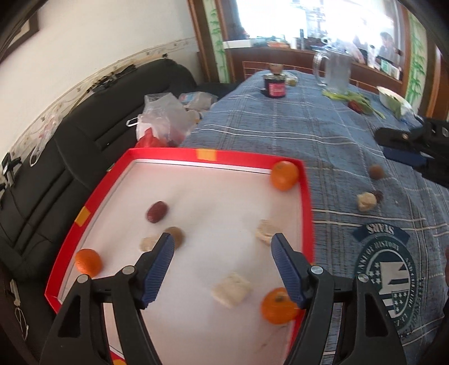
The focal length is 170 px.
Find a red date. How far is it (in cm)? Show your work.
Pixel: (157, 211)
Endpoints: (150, 206), (163, 218)
Apparent span = sqrt((163 - 150)^2 + (218 - 206)^2) = 18 px
Real span: about 1.9 cm
Distance from the camera = focal length * real span / apparent span = 170 * 1.9 / 18 = 17.9 cm
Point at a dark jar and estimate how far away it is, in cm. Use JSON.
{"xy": [274, 87], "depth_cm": 35.5}
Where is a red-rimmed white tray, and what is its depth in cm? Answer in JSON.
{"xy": [306, 196], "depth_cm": 15.9}
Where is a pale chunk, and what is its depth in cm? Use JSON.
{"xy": [366, 201], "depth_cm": 14.6}
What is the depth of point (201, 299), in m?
0.125
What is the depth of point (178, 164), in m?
0.239
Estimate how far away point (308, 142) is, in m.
0.249
